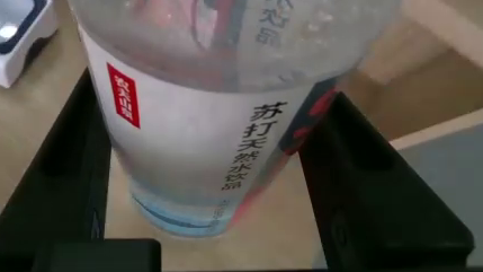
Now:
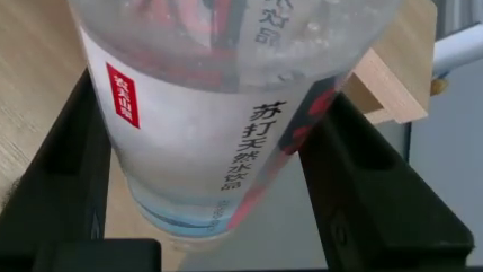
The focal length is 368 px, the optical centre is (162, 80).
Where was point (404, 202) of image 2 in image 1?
on the gripper
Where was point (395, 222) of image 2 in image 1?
on the gripper
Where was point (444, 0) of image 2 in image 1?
out of view
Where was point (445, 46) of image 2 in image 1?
out of view
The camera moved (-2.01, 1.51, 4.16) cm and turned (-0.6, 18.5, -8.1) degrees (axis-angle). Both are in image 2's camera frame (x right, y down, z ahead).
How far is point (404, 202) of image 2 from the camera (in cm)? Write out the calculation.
Match in image 1: it moves with the camera, so can't triangulate
Depth by eye ≈ 7.2 cm
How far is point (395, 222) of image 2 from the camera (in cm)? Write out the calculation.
Match in image 1: it moves with the camera, so can't triangulate
Depth by eye ≈ 6.9 cm
